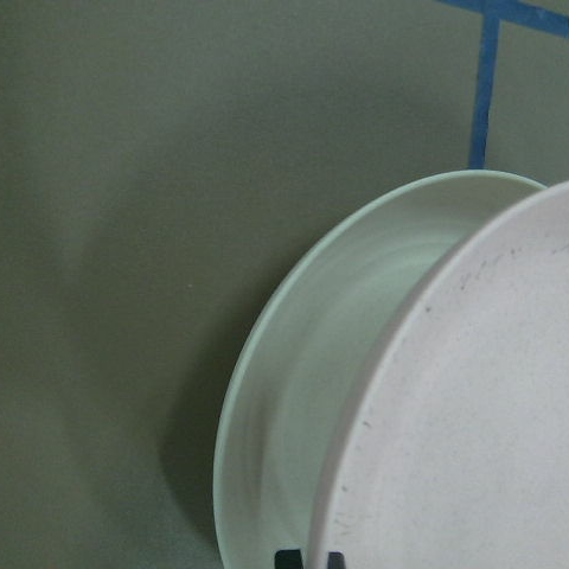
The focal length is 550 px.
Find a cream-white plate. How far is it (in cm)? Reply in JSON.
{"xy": [306, 391], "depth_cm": 21.9}
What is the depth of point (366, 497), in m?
0.169
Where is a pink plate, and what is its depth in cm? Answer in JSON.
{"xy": [507, 403], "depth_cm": 19.3}
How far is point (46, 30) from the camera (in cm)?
17.2
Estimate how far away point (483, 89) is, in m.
0.247
